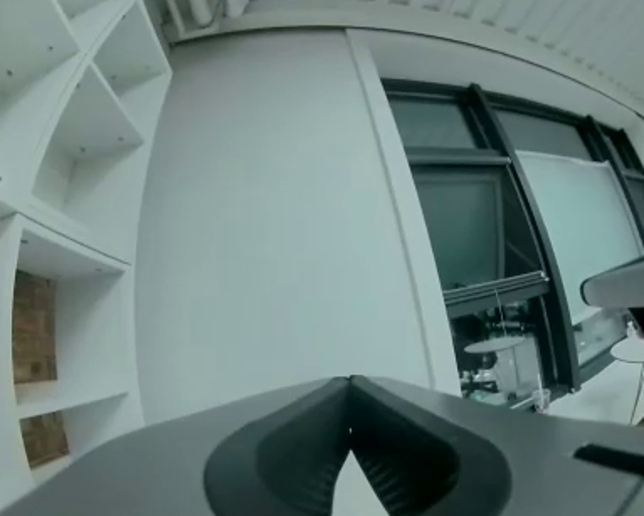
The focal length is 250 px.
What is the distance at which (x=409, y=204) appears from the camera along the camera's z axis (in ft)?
2.900

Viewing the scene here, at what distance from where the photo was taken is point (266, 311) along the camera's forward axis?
0.760 metres

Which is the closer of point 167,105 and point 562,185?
point 167,105

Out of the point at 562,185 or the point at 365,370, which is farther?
the point at 562,185

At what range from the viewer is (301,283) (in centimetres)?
79.0

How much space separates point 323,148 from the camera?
3.068 feet

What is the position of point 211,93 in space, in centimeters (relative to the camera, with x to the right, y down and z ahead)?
(-51.5, -74.1, 99.7)

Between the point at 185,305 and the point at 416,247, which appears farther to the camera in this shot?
the point at 416,247

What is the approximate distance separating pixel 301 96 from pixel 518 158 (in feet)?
4.626

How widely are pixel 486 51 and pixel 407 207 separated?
146.9cm

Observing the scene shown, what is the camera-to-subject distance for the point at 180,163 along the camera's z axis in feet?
2.910

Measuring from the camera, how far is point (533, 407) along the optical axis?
0.899 m

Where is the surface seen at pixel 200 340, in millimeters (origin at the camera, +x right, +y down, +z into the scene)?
(-372, 249, 725)

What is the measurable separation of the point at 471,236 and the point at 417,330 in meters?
0.908

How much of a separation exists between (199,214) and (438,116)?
1.605 m

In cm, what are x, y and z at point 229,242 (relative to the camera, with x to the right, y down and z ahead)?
(-30.3, -5.0, 81.3)

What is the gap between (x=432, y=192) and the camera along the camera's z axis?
4.433 feet

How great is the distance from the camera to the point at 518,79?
1.359 meters

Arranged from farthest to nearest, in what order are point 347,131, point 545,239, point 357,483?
point 545,239 > point 347,131 > point 357,483

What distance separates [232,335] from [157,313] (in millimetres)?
265

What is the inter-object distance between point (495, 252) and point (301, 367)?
1.349 metres

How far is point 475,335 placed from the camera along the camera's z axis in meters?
1.405

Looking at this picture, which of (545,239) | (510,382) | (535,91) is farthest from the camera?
(535,91)
